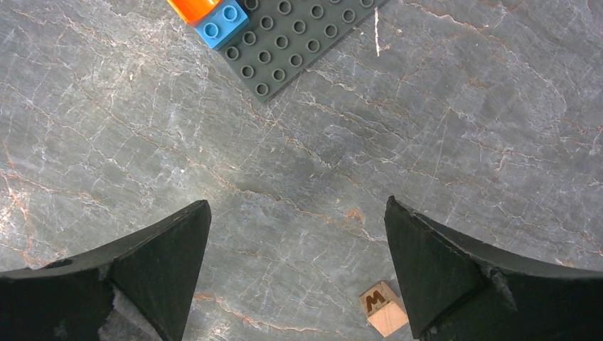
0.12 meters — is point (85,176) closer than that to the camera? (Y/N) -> N
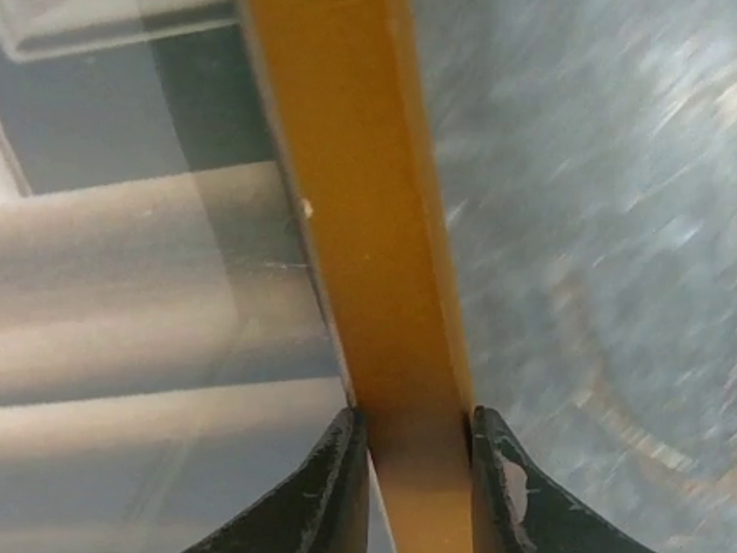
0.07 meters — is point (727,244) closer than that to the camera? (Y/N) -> N
